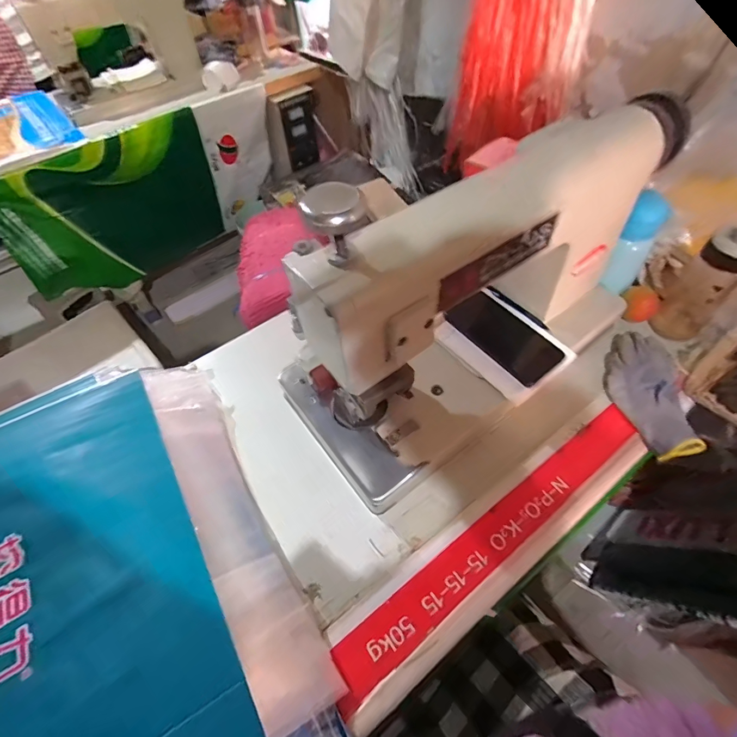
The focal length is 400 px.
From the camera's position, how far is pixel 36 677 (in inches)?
13.93

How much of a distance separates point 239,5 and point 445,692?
191.3 cm

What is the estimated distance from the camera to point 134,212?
1.367m

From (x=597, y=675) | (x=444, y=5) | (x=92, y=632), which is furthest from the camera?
(x=444, y=5)

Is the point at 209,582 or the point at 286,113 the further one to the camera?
the point at 286,113

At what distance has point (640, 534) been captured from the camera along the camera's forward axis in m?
0.918

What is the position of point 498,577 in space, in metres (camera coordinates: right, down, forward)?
(0.144, 0.231, 0.440)

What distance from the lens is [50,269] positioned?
1.359m

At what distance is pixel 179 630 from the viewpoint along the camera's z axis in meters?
0.386

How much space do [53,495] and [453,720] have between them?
1.742ft

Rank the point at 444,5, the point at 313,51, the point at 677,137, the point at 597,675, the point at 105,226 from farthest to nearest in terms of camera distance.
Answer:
the point at 313,51
the point at 105,226
the point at 444,5
the point at 677,137
the point at 597,675

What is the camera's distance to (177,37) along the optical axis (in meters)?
1.272

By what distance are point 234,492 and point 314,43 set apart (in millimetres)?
2041

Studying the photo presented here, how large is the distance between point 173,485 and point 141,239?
129.8cm

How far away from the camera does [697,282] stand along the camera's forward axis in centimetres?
54.7

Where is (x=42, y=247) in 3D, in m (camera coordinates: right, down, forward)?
(-1.065, -0.394, 1.298)

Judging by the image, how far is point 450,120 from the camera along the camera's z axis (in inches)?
40.06

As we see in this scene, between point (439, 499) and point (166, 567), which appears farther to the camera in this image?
point (439, 499)

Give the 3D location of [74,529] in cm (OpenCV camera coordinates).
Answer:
(-31.8, 17.4, 43.1)

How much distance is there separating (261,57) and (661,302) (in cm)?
155.9

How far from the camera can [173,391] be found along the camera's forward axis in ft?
1.862

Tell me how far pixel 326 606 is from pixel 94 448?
34.1 cm
